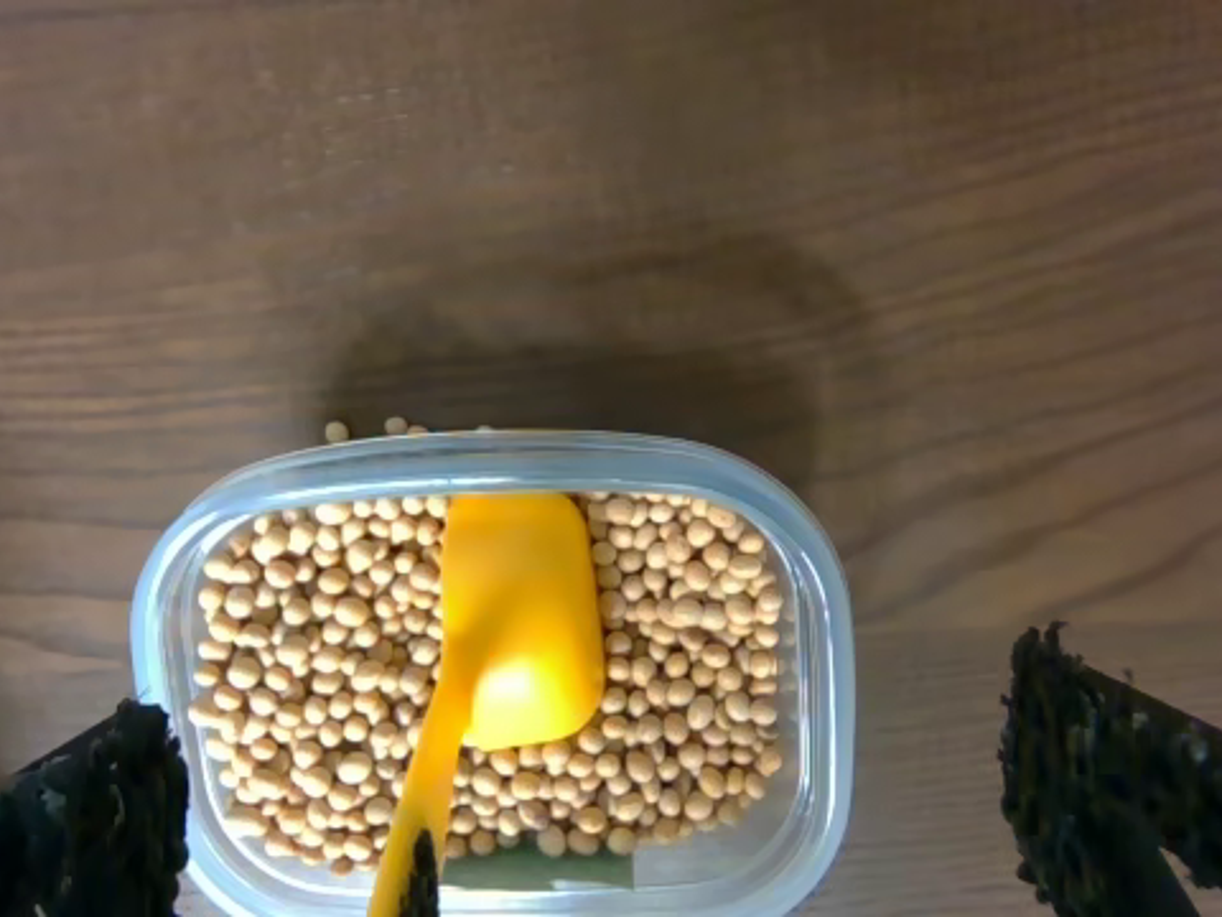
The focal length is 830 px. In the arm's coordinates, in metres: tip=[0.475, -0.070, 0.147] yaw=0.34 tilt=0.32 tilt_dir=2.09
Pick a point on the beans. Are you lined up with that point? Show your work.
Beans: at (698, 666)
Where the gripper would land: (589, 551)
Offset right in the image: about 0.027 m
Offset up in the image: about -0.029 m
Image right, in the arm's axes = (cos(yaw), sin(yaw)) = (cos(0.34), sin(0.34)) = (0.943, 0.333)
Image up, in the arm's axes = (-sin(yaw), cos(yaw)) = (-0.333, 0.943)
Move = offset right * image right + offset up * image up = 0.027 * (0.943, 0.333) + (-0.029) * (-0.333, 0.943) = (0.035, -0.018) m
Goal = tip + move = (0.475, -0.070) + (0.035, -0.018) = (0.510, -0.088) m
Distance to move = sqrt(0.035^2 + (-0.018)^2) = 0.039 m
Lined up (within 0.02 m)? 0.039 >= 0.02, so no
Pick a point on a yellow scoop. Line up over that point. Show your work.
Yellow scoop: at (515, 625)
Where the gripper would land: (589, 551)
Offset right in the image: about -0.016 m
Offset up in the image: about -0.012 m
Image right, in the arm's axes = (cos(yaw), sin(yaw)) = (cos(0.34), sin(0.34)) = (0.943, 0.333)
Image up, in the arm's axes = (-sin(yaw), cos(yaw)) = (-0.333, 0.943)
Move = offset right * image right + offset up * image up = -0.016 * (0.943, 0.333) + (-0.012) * (-0.333, 0.943) = (-0.011, -0.017) m
Goal = tip + move = (0.475, -0.070) + (-0.011, -0.017) = (0.464, -0.087) m
Distance to move = sqrt((-0.011)^2 + (-0.017)^2) = 0.02025 m
Lined up before the move (within 0.02 m)? 0.02025 >= 0.02, so no
